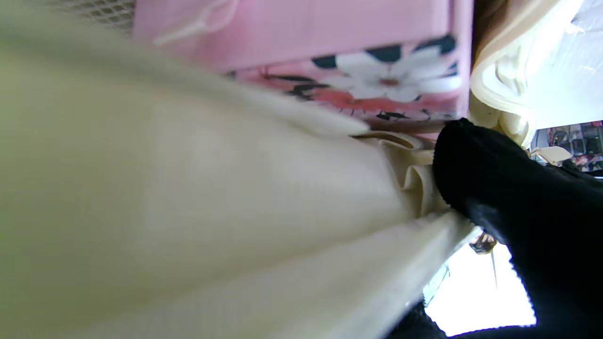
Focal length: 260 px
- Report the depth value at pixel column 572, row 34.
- 22.7cm
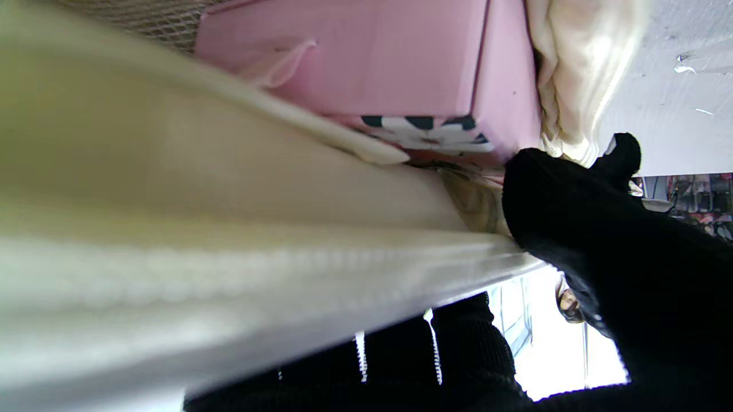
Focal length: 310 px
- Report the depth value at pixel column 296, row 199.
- 6.4cm
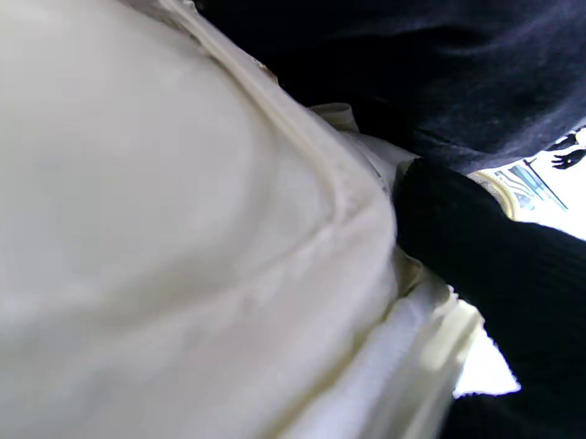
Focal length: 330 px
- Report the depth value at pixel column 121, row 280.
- 6.5cm
